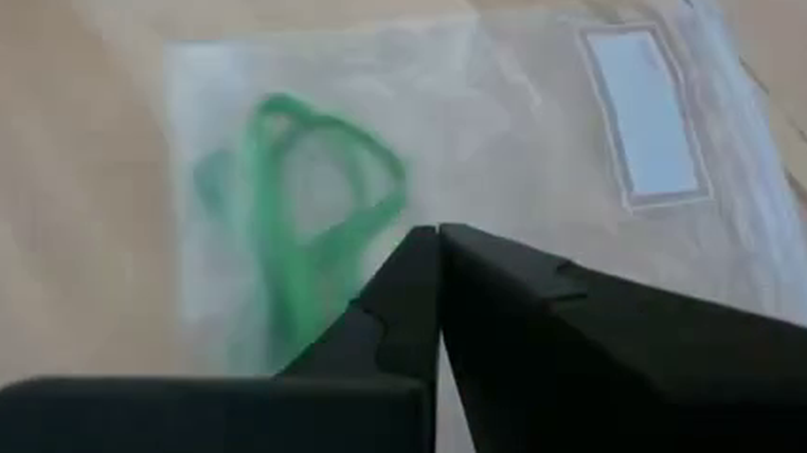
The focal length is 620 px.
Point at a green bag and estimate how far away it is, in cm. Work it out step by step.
Position in the image: (468, 150)
Opposite edges: (179, 208), (779, 161)
Span in the image = sqrt((779 - 179)**2 + (208 - 161)**2) = 602 px
Real span ~ 16.6 cm
Depth = focal length * real span / span in the image = 620 * 16.6 / 602 = 17.1 cm
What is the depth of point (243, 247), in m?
0.16
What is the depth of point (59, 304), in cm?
15.0
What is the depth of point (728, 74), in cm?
17.9
